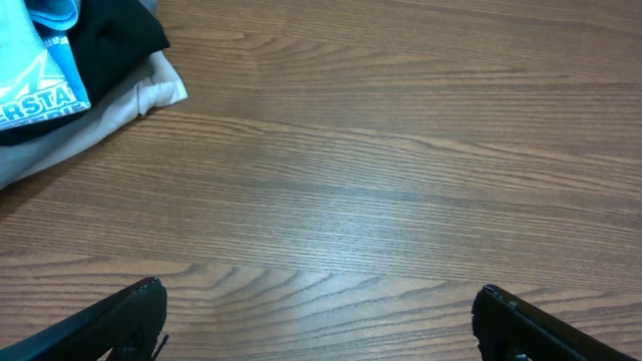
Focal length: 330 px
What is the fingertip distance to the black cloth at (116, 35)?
approximately 28.5 cm

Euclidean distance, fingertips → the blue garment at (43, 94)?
approximately 26.0 cm

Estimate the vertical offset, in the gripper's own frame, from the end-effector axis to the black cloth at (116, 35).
up 6.3 cm

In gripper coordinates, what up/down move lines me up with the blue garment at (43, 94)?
up 2.6 cm

